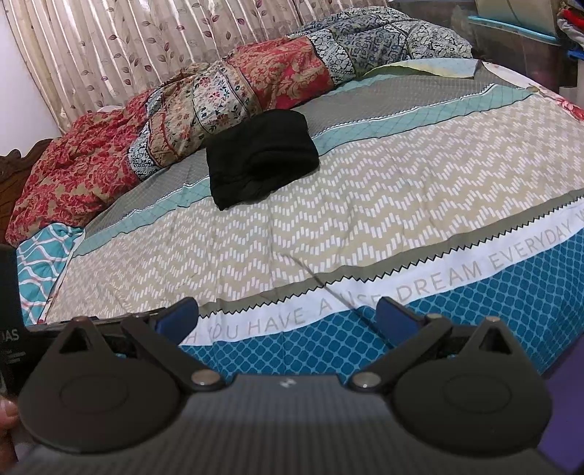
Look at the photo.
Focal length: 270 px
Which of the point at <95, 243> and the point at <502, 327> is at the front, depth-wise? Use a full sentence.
Comparing the point at <95, 243> and the point at <502, 327>, the smaller distance from the camera belongs to the point at <502, 327>.
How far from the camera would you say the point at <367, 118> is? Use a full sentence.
The estimated depth of the point at <367, 118> from the camera is 497 millimeters.
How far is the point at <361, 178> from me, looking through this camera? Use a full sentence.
The point at <361, 178> is at a depth of 368 millimeters.
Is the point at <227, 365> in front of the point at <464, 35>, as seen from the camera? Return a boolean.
true
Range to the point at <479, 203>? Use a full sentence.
The point at <479, 203> has a depth from the camera of 257 millimeters.
